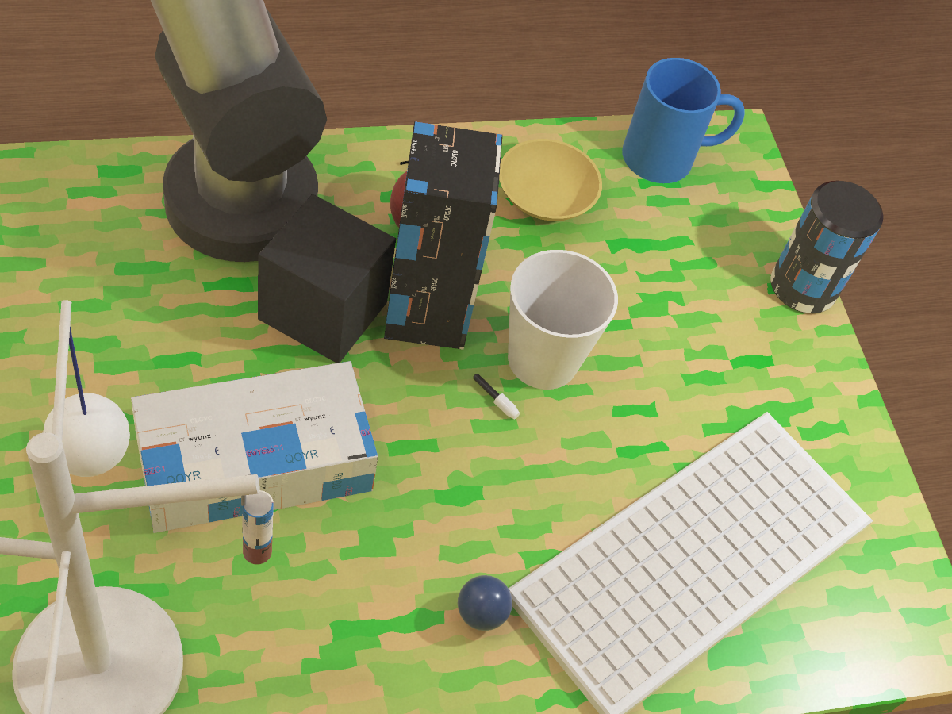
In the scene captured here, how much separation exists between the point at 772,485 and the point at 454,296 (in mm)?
314

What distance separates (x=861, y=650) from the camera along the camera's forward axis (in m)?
1.084

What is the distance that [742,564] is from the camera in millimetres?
1094

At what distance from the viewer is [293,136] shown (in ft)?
3.671

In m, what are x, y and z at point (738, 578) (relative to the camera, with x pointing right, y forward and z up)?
(0.212, 1.088, -0.180)

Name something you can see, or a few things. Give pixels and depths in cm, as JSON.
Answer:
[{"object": "mug", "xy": [673, 131], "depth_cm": 128.1}, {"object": "battery", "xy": [258, 527], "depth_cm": 80.3}]

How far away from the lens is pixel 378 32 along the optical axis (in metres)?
2.684

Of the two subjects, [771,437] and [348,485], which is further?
[771,437]

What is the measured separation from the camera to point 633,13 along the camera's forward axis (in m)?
2.823

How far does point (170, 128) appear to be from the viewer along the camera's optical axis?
8.097ft

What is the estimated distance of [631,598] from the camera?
106.6 cm

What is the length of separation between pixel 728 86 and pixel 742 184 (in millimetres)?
1455

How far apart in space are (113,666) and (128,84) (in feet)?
5.732

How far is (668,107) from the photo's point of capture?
126.0cm

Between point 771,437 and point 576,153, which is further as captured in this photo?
point 576,153

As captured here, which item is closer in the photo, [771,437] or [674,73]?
[771,437]

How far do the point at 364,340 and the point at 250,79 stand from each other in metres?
0.252

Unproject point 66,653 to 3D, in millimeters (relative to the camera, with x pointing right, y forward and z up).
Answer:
(-299, 979, -216)
